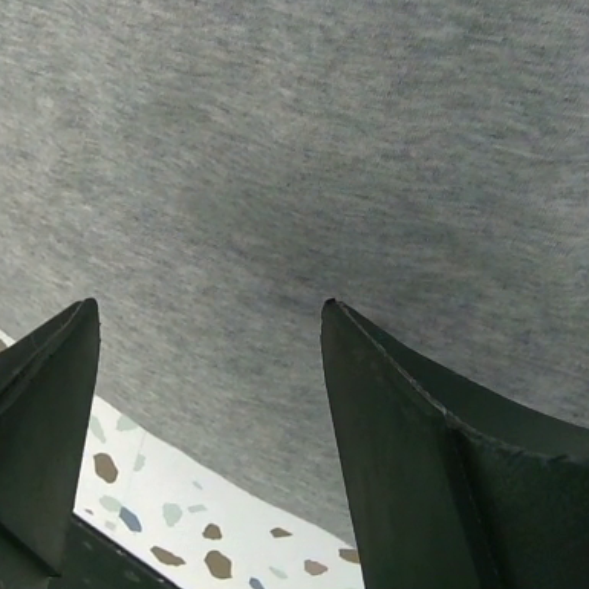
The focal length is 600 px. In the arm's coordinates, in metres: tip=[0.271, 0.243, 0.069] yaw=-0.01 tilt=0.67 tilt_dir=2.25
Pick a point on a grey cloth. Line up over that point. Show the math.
Grey cloth: at (248, 95)
Spot straight below the gripper: (258, 267)
Offset right in the image: about 0.000 m
Offset up in the image: about 0.050 m
Image right, in the arm's axes = (cos(yaw), sin(yaw)) = (cos(-0.01), sin(-0.01)) = (1.000, -0.010)
Image up, in the arm's axes = (-sin(yaw), cos(yaw)) = (0.010, 1.000)
Move = offset right * image right + offset up * image up = 0.000 * (1.000, -0.010) + 0.050 * (0.010, 1.000) = (0.001, 0.050) m
Target = tip + move = (0.271, 0.243) + (0.001, 0.050) = (0.272, 0.293) m
Distance to move = sqrt(0.001^2 + 0.050^2) = 0.050 m
Lined up before the move (within 0.02 m)? 0.050 >= 0.02, so no
